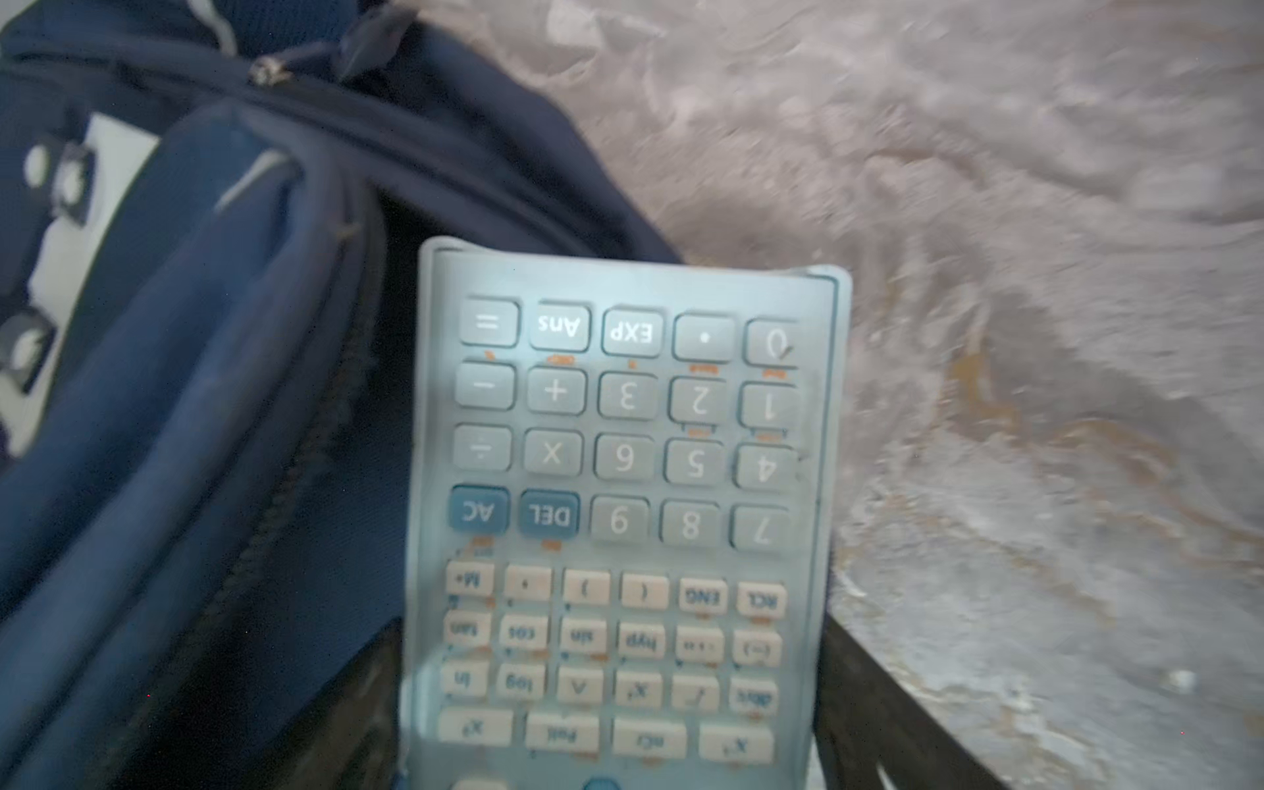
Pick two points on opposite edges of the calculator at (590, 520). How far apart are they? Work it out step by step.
Real span ≈ 7.7 cm
Edges: (409, 512), (829, 531)
Span in pixels = √((829 − 409)² + (531 − 512)²) = 420 px
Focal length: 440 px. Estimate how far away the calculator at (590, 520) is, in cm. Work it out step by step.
Depth = focal length × real span ÷ span in pixels = 440 × 7.7 ÷ 420 = 8.1 cm
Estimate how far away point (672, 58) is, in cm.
19.2
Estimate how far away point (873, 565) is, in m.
0.166
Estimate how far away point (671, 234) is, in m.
0.190
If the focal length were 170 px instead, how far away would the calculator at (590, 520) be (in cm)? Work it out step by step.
Depth = focal length × real span ÷ span in pixels = 170 × 7.7 ÷ 420 = 3.1 cm
